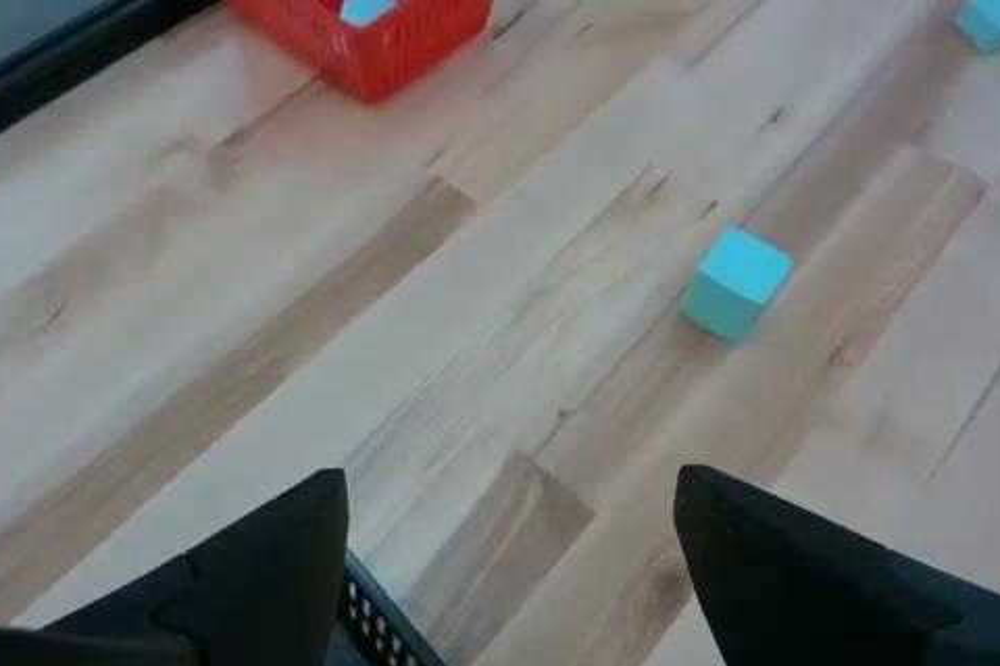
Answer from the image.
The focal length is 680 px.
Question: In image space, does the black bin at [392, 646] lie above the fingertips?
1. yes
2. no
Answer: 2.

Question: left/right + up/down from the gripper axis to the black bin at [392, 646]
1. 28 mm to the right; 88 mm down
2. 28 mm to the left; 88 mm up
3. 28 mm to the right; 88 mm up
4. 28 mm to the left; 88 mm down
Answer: 4.

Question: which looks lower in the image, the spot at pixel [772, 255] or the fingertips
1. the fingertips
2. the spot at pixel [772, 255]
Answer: 1.

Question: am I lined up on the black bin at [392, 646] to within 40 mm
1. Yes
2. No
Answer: 2.

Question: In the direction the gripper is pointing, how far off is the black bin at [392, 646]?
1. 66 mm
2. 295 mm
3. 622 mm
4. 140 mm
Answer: 1.

